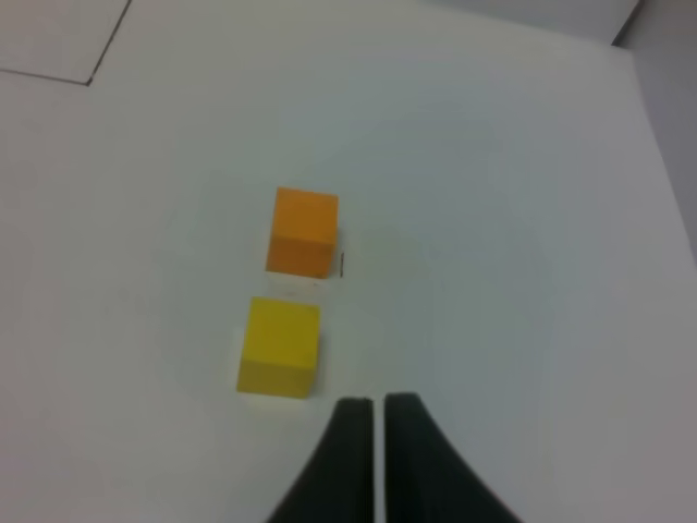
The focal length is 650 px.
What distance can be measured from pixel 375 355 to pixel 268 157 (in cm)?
18.0

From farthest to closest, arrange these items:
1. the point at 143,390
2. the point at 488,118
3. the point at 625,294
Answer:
the point at 488,118
the point at 625,294
the point at 143,390

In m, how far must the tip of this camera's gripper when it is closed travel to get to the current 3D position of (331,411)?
0.26

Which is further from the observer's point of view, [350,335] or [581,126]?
[581,126]

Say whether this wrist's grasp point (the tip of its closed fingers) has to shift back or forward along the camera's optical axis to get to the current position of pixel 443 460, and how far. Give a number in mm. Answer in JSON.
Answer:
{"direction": "back", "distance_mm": 27}

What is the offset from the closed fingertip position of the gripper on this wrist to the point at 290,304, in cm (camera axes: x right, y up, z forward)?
(-3.6, 0.9, 25.1)

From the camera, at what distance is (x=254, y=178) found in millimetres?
476

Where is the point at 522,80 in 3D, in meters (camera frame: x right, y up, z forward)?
(0.164, 0.173, 0.616)

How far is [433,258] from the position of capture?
0.46 m

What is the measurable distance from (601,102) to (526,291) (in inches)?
10.17

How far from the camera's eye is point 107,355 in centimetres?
37.1

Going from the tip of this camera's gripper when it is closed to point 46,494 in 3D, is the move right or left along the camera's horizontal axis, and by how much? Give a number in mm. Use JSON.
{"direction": "left", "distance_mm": 149}

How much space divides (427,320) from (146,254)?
0.607ft

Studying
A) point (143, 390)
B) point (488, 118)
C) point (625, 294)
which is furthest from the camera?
point (488, 118)

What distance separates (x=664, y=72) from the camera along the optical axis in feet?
1.97

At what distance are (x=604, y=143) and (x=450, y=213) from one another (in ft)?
0.60

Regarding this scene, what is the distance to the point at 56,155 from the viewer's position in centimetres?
45.5

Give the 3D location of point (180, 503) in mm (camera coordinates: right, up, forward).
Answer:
(-82, -118, 329)

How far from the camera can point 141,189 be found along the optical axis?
0.45 m

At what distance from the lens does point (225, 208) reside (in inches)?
17.88

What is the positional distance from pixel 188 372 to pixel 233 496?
75mm

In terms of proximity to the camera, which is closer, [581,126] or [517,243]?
[517,243]

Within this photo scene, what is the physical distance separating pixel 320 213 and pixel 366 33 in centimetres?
28.1

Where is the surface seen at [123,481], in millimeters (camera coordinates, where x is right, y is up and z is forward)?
(-111, -107, 330)

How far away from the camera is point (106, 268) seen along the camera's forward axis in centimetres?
40.6

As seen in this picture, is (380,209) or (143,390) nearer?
(143,390)

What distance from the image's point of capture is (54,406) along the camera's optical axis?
34.8 cm
